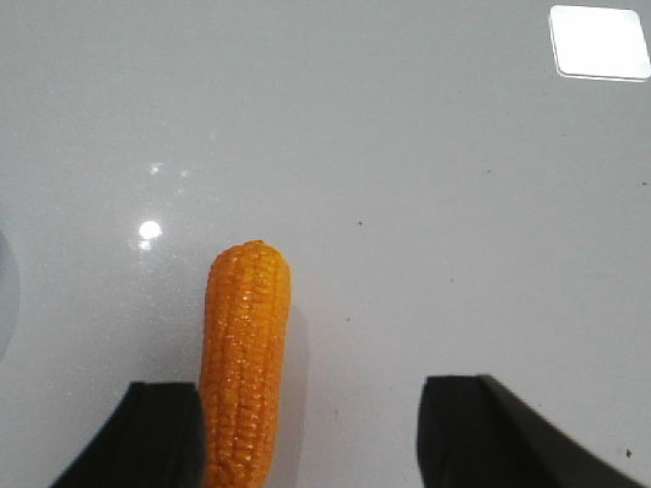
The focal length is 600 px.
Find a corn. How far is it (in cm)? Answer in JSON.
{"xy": [248, 289], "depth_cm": 30.1}
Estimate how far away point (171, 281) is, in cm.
35.2
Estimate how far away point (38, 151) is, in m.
0.392
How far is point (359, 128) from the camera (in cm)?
40.7
